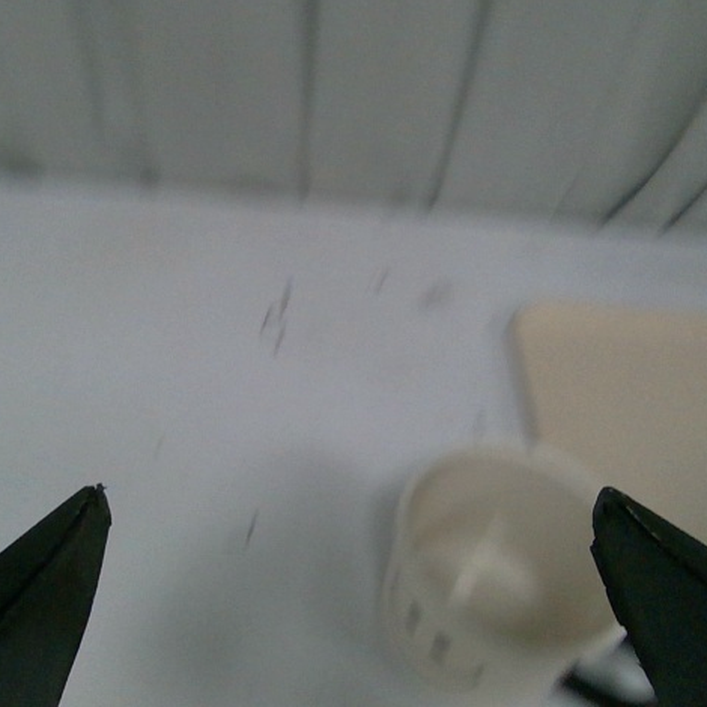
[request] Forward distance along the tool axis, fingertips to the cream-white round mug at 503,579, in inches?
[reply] 5.2 in
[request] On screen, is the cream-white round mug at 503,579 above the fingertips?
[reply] no
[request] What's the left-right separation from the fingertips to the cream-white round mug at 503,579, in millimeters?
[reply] right by 104 mm
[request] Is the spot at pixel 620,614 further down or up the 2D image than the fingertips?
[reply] down
